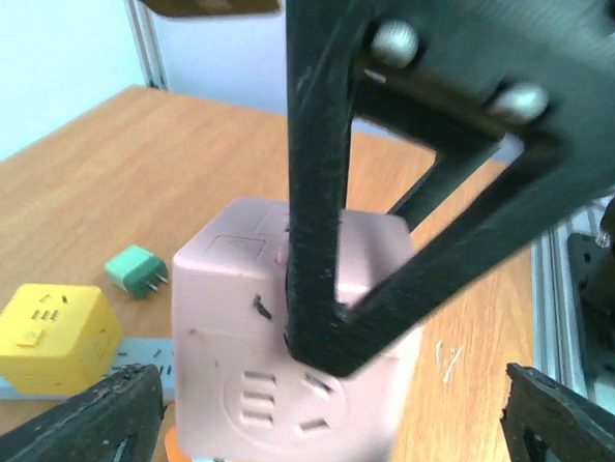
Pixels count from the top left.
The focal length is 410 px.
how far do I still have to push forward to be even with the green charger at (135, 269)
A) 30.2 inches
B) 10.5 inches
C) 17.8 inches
B)
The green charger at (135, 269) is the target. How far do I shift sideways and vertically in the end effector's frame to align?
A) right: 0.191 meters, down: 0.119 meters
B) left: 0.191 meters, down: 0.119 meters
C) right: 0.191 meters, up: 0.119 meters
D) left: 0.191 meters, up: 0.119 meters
B)
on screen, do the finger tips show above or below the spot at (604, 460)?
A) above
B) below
A)
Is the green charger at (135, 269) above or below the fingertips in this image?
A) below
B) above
B)
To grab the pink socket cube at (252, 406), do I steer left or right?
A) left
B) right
A)
